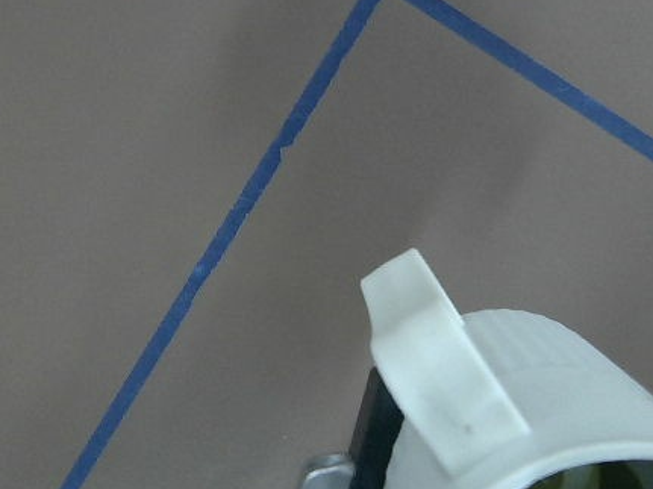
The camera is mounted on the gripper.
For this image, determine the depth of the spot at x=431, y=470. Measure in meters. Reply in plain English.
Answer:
Relative to the camera, the spot at x=431, y=470 sits at a depth of 0.172 m.
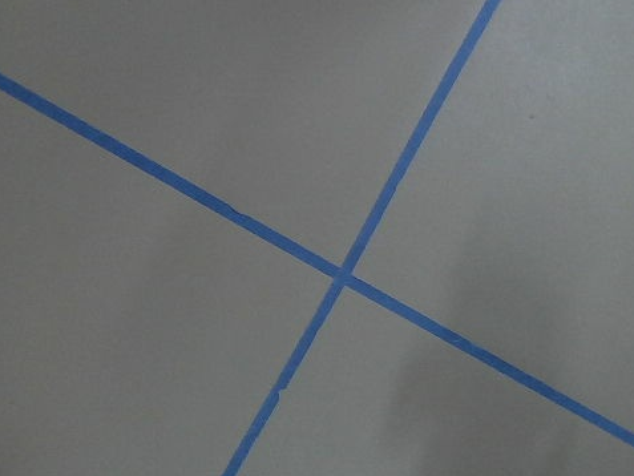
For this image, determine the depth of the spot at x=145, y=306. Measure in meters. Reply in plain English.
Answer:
Relative to the camera, the spot at x=145, y=306 sits at a depth of 0.458 m.
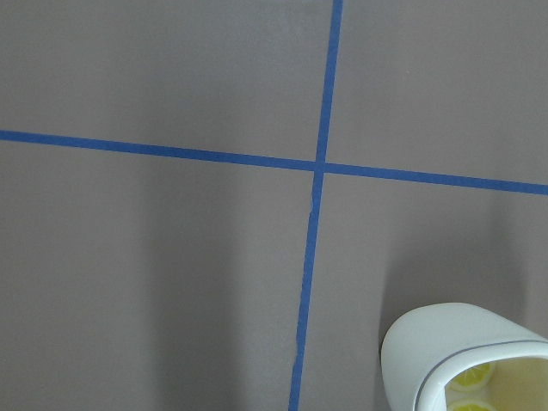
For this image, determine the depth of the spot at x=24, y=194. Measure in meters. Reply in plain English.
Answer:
Relative to the camera, the spot at x=24, y=194 sits at a depth of 0.411 m.
